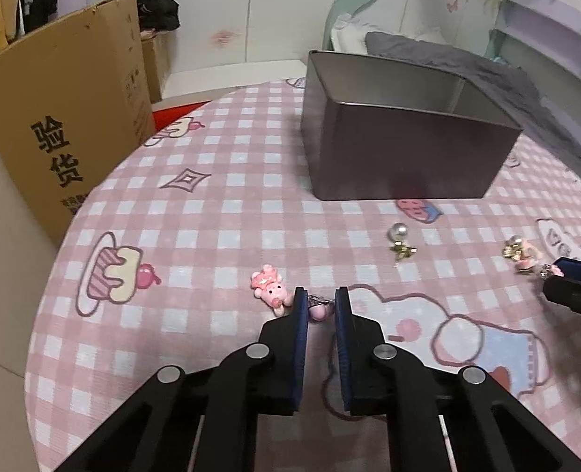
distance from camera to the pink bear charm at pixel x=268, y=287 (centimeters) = 13.9
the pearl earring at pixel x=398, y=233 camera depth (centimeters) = 15.9
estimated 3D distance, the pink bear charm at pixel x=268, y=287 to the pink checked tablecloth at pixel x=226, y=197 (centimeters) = 6.7
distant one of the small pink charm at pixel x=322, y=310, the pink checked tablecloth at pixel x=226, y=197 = pink checked tablecloth
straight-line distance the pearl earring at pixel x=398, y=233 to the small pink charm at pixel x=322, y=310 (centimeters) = 6.5
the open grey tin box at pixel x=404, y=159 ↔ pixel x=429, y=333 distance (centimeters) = 9.9
